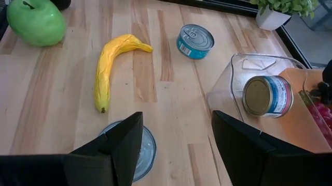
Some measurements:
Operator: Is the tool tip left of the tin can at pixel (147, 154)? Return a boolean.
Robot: false
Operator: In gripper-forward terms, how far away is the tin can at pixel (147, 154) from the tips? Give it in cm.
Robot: 9.4 centimeters
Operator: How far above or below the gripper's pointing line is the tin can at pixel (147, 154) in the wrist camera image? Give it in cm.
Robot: down by 10.9 centimeters
